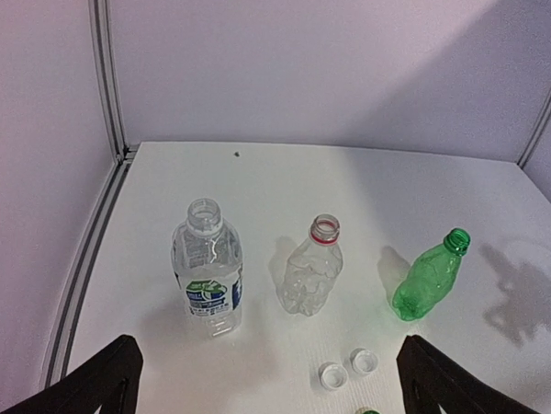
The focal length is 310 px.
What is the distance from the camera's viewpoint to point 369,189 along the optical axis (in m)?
0.61

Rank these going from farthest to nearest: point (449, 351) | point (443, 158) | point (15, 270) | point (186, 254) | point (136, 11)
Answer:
point (443, 158), point (136, 11), point (449, 351), point (15, 270), point (186, 254)

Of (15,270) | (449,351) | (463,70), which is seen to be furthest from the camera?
(463,70)

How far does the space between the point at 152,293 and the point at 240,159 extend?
13.38 inches

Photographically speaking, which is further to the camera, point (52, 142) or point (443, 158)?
point (443, 158)

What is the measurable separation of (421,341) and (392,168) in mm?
641

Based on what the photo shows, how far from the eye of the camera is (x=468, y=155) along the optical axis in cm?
78.9

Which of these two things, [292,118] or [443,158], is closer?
[292,118]

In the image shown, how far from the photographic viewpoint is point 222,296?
11.54 inches

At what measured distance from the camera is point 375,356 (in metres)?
0.35

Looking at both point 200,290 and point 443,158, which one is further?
point 443,158

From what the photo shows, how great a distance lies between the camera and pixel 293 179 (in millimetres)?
604

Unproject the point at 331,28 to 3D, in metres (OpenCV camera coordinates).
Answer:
(0.110, -0.348, 0.536)

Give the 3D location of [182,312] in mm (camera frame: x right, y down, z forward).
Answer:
(-121, 138, 381)

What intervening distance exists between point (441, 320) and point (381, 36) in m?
0.54

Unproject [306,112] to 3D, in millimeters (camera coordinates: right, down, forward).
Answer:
(68, -206, 661)

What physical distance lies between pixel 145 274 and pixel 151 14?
18.26 inches

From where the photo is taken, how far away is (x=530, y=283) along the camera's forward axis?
45.7cm

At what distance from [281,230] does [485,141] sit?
27.27 inches

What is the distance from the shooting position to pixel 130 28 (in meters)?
0.49

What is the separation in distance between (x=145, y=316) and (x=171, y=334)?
0.146ft

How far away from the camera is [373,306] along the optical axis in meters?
0.41

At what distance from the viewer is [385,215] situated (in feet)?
1.83
